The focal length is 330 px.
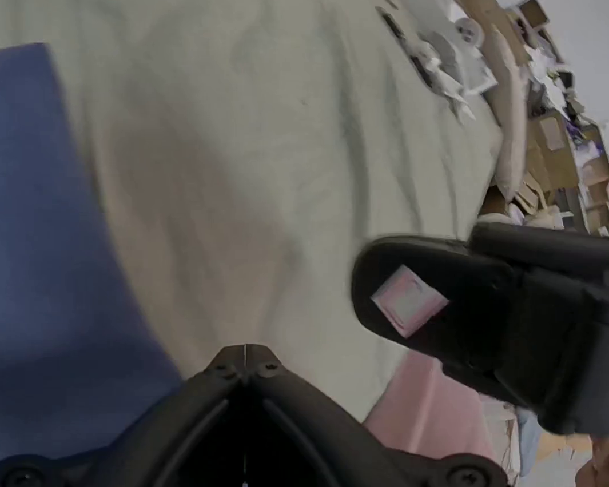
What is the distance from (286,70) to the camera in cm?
19.4

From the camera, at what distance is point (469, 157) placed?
0.436m

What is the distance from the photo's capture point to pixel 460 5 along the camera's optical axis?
1.043 metres

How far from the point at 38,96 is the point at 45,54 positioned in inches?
0.90

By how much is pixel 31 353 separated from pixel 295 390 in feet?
0.272

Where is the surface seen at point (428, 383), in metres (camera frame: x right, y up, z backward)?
(0.099, -0.109, -0.232)

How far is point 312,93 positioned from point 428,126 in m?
0.198

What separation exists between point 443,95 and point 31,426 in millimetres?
543

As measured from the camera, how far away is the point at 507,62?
712mm

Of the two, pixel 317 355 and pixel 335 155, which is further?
pixel 335 155

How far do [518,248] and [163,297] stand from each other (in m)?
0.119

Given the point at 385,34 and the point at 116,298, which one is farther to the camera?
the point at 385,34

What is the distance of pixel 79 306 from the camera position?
0.089 metres

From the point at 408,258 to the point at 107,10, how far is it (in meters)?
0.177

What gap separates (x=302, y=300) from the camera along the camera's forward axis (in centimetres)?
16.0

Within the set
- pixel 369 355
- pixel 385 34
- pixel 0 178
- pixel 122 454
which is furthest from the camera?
pixel 385 34

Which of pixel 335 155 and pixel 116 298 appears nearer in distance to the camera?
pixel 116 298

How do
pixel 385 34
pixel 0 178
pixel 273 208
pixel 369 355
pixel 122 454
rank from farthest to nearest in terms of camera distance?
pixel 385 34
pixel 369 355
pixel 273 208
pixel 0 178
pixel 122 454

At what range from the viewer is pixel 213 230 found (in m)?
0.133

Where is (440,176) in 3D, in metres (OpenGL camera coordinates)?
(0.144, 0.067, -0.322)

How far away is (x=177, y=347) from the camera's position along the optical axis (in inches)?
4.45

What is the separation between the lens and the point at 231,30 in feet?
0.553

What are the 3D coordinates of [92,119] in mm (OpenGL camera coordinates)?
(-82, 49, -103)
